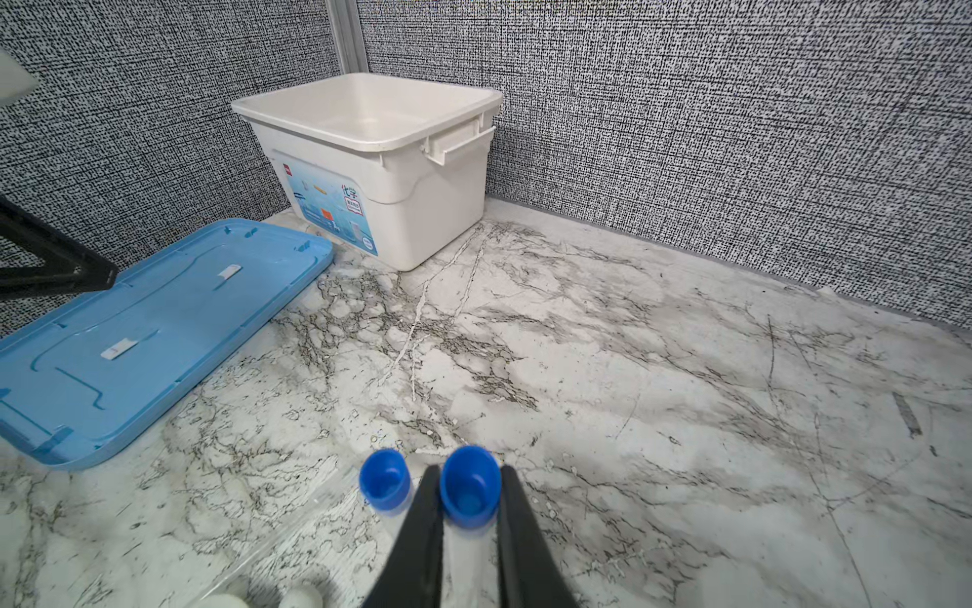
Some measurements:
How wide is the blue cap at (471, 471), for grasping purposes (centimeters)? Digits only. 1.5
